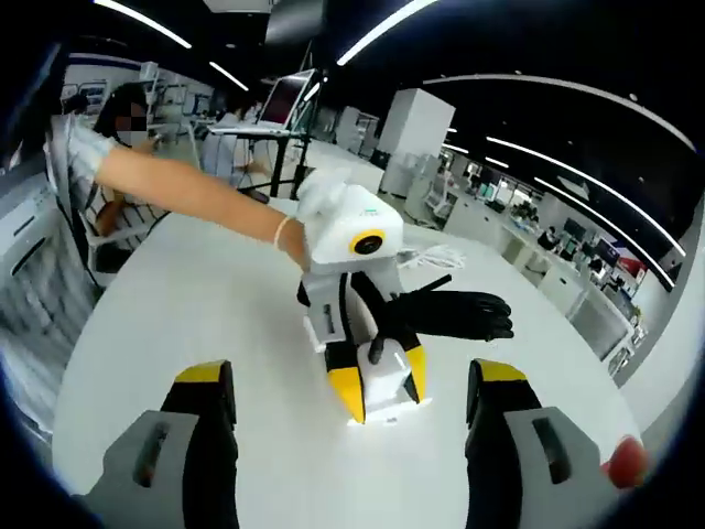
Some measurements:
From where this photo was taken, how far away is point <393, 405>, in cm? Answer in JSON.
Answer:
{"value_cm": 18.7}
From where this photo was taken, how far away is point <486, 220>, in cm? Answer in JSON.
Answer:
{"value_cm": 242.6}
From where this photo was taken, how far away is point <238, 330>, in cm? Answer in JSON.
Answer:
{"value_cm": 24.3}
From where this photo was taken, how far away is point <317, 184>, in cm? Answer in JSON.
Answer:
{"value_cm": 17.6}
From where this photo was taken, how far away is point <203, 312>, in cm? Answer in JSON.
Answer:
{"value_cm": 24.3}
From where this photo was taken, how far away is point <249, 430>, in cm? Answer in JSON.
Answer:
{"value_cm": 15.3}
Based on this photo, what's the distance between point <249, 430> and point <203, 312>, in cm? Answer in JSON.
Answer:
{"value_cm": 15.5}
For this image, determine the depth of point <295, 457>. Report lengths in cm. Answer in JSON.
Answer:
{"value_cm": 14.5}
